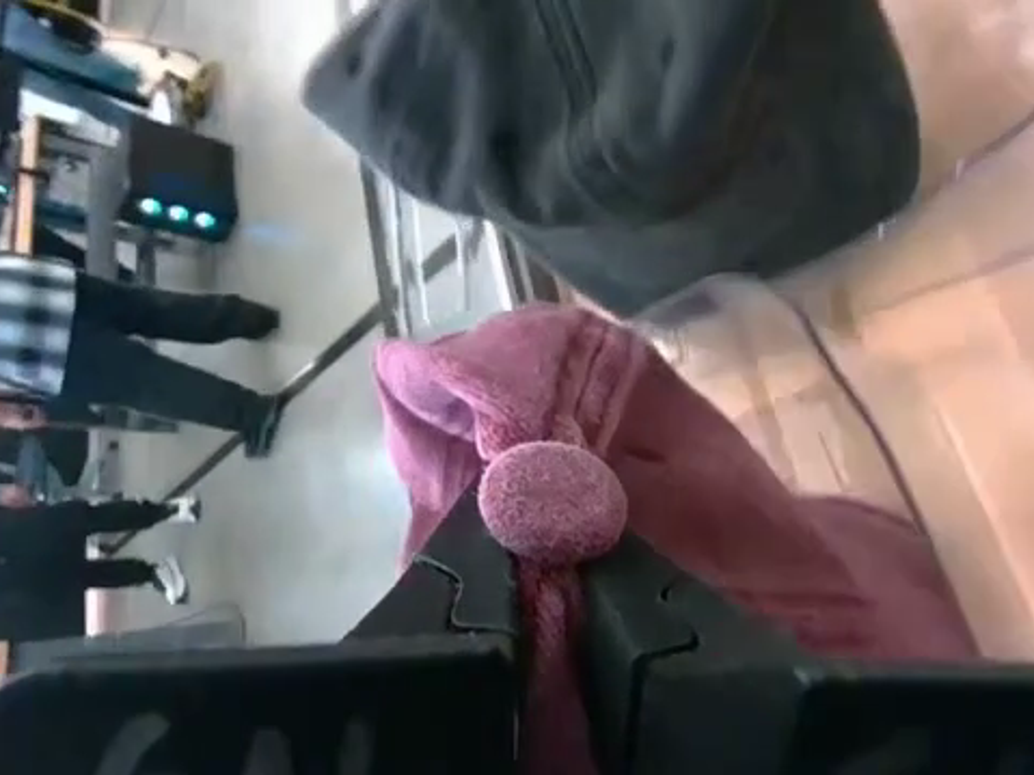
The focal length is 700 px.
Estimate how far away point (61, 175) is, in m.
3.141
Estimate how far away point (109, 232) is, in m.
3.037
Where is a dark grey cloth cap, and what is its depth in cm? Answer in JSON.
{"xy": [676, 137], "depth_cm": 19.9}
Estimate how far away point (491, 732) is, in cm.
3.6
